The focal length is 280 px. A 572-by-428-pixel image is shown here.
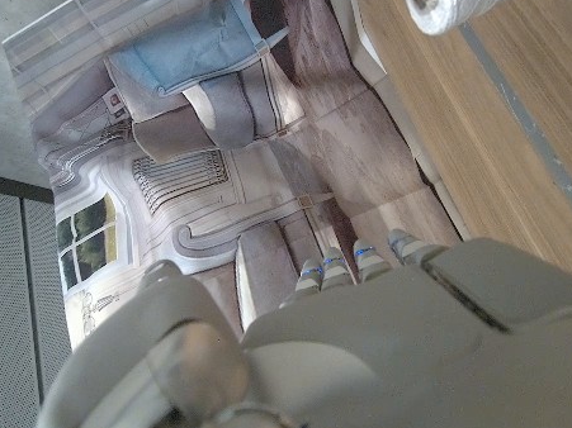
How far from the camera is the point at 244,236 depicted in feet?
1.655

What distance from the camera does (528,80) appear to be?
0.245 meters

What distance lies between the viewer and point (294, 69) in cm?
63.6

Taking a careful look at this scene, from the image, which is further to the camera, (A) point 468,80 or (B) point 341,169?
(B) point 341,169

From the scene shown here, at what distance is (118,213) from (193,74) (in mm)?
343

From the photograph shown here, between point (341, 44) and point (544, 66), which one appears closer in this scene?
point (544, 66)

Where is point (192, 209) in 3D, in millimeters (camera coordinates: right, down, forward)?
(-180, -7, 539)

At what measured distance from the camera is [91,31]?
754mm

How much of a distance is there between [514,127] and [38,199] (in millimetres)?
1824

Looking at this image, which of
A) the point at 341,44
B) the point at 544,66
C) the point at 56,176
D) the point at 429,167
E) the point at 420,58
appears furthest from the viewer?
the point at 56,176

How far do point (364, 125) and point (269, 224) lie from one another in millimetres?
272

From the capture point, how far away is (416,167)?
21.25 inches

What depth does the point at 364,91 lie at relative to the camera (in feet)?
1.989

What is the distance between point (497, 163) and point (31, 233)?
68.01 inches

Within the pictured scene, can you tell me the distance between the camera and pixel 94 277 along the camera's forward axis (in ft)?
2.026

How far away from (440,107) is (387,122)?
15.4cm

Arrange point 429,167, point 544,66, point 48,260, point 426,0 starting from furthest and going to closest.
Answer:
1. point 48,260
2. point 429,167
3. point 544,66
4. point 426,0

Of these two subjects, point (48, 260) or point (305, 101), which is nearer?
point (305, 101)

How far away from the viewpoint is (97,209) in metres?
0.677

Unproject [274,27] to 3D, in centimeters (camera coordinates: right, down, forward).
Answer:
(-2.4, -36.2, 60.5)

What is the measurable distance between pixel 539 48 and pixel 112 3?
0.904 metres

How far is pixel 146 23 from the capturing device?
773mm

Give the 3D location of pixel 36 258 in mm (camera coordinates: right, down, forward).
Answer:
(-1142, 190, 1267)
